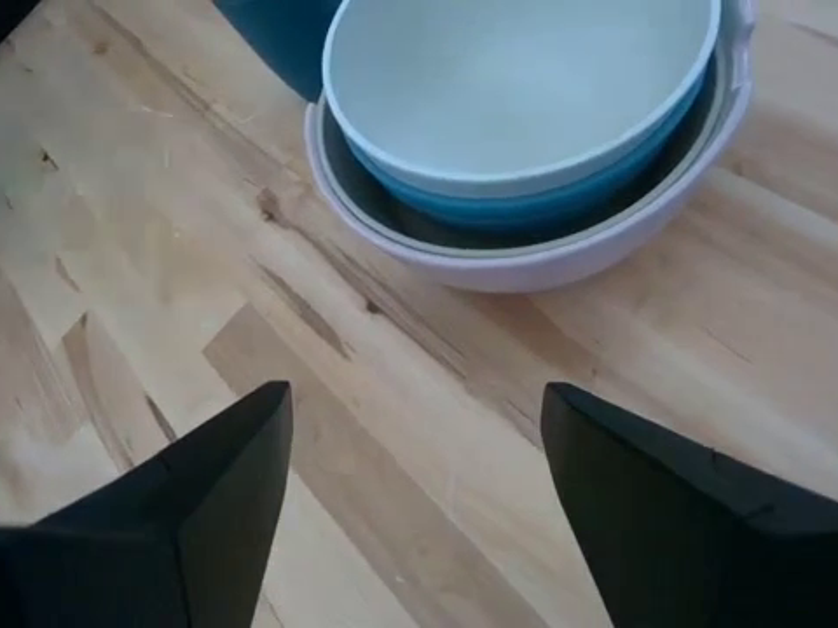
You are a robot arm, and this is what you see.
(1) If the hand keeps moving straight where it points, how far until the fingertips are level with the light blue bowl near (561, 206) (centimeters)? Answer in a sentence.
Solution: For the fingertips to be even with the light blue bowl near (561, 206), the arm must advance 10.7 cm.
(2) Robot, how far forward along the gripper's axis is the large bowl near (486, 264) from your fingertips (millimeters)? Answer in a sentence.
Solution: Only counting the approach direction, the large bowl near (486, 264) is forward of the fingertip plane by 110 mm.
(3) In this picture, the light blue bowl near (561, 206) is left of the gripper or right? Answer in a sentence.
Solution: For alignment with the light blue bowl near (561, 206), the direction of travel is right.
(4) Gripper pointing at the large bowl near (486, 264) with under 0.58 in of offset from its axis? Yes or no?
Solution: no
